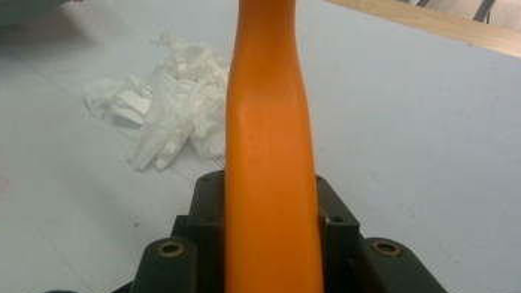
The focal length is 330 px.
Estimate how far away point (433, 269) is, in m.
0.184
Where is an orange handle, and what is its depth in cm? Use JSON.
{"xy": [275, 292], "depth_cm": 7.1}
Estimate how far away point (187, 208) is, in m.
0.217
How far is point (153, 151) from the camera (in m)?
0.232
